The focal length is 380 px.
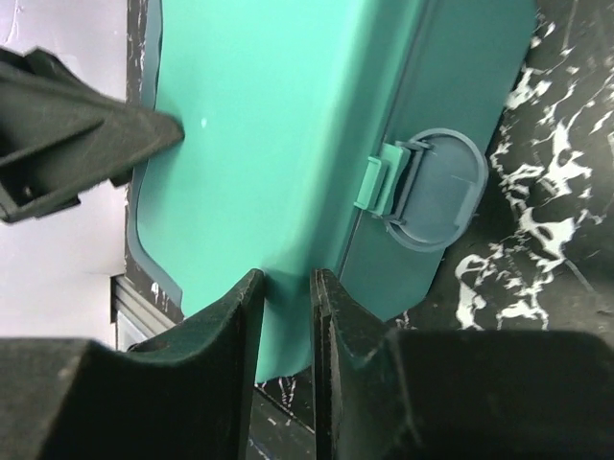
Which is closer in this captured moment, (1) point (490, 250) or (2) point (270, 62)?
(2) point (270, 62)

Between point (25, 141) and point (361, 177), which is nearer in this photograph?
point (361, 177)

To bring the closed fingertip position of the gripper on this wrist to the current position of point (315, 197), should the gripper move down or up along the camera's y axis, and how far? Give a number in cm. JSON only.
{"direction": "up", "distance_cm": 2.9}

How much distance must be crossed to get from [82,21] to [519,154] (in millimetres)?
629

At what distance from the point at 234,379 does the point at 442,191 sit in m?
0.105

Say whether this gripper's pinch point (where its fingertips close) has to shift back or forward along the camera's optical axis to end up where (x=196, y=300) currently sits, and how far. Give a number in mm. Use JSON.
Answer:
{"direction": "forward", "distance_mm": 37}

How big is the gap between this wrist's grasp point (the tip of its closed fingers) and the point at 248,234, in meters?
0.023

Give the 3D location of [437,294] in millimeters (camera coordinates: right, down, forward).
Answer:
(91, 43, 264)

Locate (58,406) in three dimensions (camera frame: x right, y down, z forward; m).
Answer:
(-0.020, 0.014, 0.030)

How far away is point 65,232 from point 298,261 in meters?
0.614

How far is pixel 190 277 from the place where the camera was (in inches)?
7.42

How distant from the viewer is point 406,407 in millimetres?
38

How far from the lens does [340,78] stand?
0.120 meters

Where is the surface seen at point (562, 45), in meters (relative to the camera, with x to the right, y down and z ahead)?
(0.137, -0.101, 0.201)

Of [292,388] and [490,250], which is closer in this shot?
[490,250]

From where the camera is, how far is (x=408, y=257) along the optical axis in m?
0.208

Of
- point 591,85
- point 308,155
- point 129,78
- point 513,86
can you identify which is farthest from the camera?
point 129,78

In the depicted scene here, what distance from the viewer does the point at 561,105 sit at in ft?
0.667

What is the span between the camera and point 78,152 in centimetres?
17.2

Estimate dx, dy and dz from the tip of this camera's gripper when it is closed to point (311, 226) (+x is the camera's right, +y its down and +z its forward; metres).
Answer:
(0.009, -0.019, -0.013)

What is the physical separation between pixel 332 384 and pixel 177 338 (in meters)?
0.034

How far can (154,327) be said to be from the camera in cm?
61.0

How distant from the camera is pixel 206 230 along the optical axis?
17.5 cm

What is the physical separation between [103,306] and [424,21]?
732 mm

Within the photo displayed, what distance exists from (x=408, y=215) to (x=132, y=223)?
0.554 feet

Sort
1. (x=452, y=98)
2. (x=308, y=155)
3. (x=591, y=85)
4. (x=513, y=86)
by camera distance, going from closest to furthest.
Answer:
(x=308, y=155) < (x=452, y=98) < (x=591, y=85) < (x=513, y=86)

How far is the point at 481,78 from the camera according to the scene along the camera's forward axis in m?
0.176
